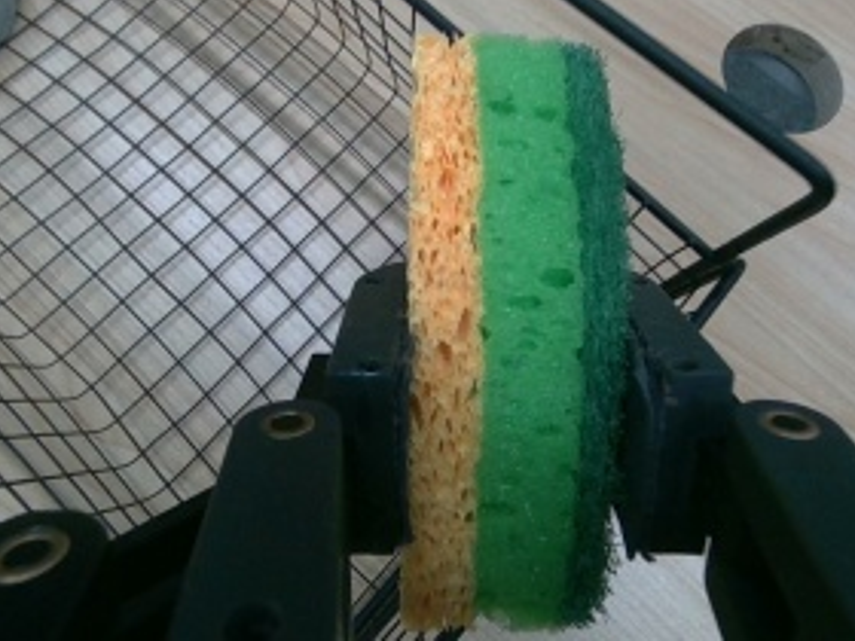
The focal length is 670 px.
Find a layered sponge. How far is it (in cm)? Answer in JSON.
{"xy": [514, 166], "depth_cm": 8.2}
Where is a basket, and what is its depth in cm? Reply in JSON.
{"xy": [96, 230], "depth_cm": 21.6}
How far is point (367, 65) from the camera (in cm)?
23.4
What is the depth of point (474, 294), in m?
0.079
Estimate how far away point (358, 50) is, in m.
0.244
